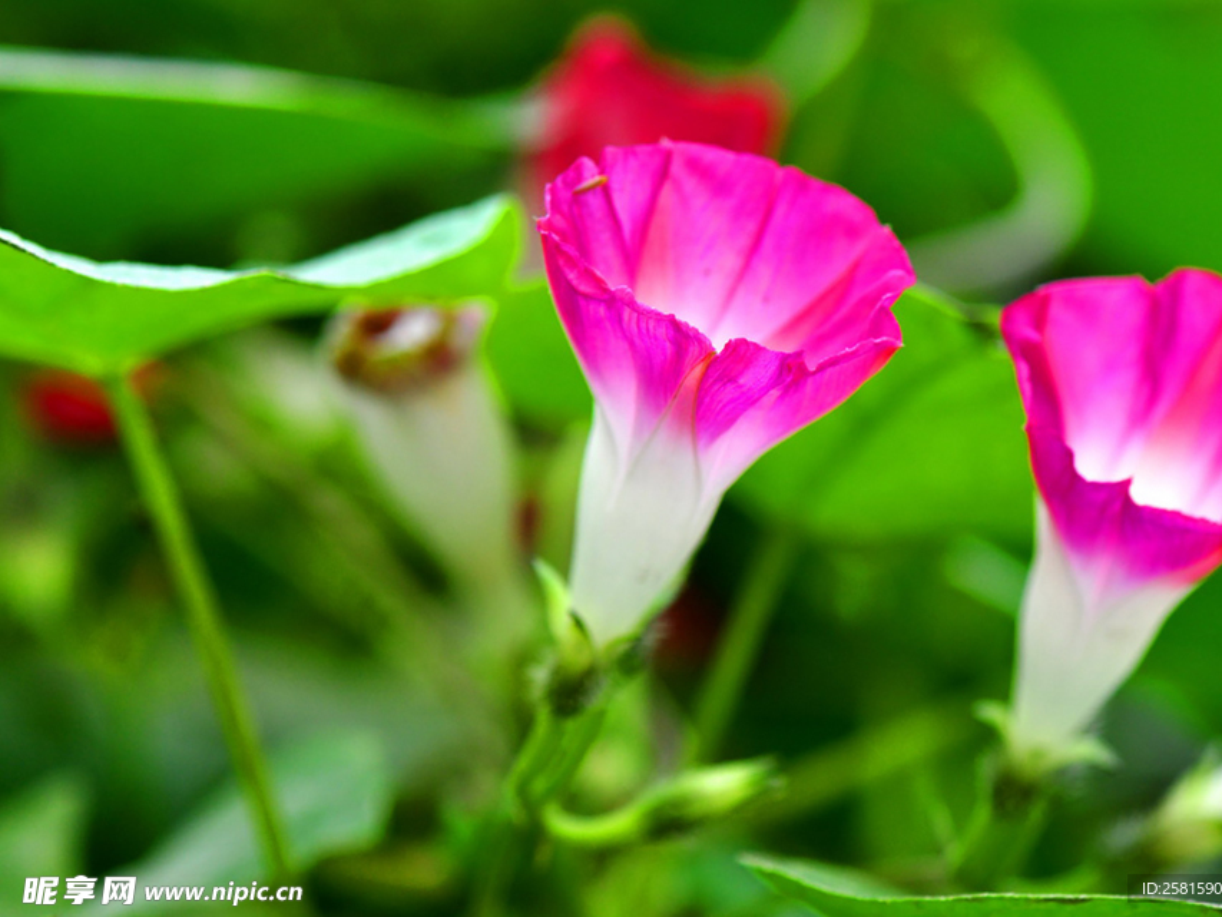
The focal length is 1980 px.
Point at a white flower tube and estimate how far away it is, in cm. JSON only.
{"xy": [434, 433], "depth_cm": 28.3}
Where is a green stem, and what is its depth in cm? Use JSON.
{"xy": [199, 615], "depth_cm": 26.3}
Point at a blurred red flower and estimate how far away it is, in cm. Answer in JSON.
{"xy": [643, 103], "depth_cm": 32.4}
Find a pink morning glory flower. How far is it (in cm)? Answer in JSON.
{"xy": [701, 340], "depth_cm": 20.8}
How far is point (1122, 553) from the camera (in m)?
0.225
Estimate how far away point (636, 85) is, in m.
0.324
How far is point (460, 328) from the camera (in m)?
0.274
